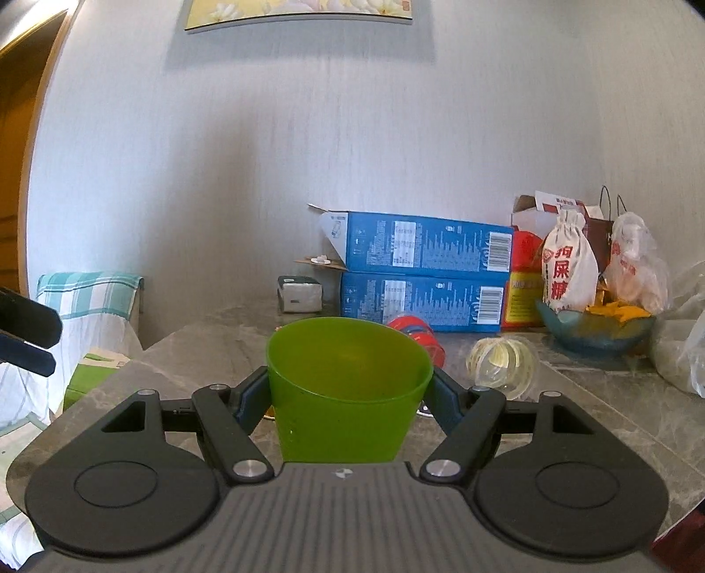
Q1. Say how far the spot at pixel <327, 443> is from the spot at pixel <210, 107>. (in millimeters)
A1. Roughly 944 millimeters.

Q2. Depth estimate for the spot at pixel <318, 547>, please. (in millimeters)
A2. Roughly 37 millimeters.

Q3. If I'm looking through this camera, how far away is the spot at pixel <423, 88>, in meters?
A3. Roughly 0.77 meters.

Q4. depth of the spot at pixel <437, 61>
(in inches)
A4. Roughly 30 inches.

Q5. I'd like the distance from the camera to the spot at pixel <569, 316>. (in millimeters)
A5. Roughly 424 millimeters.

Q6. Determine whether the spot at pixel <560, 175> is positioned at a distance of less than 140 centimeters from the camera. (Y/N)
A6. Y.

